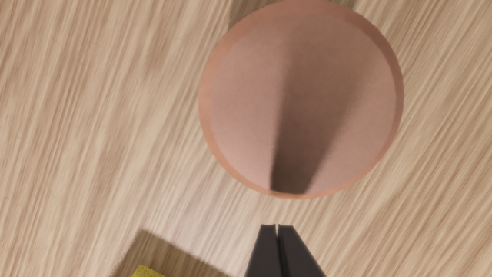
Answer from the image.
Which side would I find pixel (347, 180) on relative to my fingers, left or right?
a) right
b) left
a
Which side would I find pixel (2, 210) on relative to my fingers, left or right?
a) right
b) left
b
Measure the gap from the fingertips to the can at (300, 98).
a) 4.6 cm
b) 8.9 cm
a
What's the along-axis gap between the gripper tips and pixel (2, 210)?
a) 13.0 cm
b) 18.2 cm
a
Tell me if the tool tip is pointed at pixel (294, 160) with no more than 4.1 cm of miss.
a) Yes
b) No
a
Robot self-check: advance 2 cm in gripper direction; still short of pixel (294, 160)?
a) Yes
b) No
b
